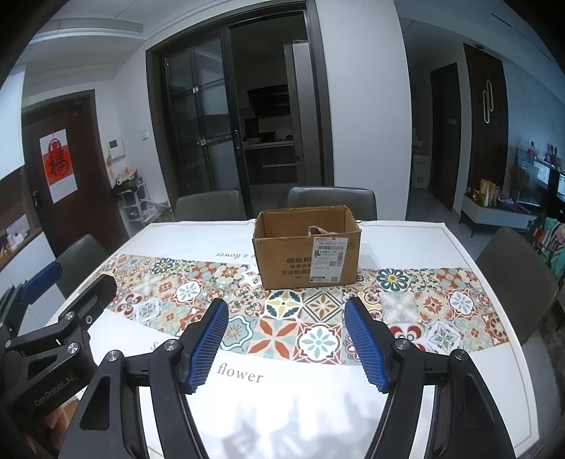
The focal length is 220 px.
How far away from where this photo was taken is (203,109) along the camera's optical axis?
1502mm

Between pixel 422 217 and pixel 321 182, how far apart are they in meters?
1.54

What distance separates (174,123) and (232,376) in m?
2.06

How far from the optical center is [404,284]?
1.609 ft

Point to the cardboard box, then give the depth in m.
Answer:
(306, 247), 0.459 m

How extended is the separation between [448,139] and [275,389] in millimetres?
3392

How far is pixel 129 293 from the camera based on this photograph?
55.0 cm

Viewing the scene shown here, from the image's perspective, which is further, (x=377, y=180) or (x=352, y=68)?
(x=377, y=180)

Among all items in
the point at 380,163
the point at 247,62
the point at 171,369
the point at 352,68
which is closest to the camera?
the point at 171,369

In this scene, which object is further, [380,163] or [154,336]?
[380,163]

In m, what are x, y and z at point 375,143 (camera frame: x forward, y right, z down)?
(1.318, 0.629, -0.701)

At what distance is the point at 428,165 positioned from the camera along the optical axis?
9.511 ft

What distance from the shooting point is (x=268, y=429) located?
9.73 inches

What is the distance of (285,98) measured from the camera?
3042 millimetres

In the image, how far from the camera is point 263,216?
578 millimetres

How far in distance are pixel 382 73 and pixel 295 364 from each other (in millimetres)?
1648

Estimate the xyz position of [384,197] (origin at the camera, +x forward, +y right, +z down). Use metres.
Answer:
(1.515, 0.751, -0.351)

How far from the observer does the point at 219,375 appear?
1.112ft

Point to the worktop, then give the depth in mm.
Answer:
(335,405), 275 mm
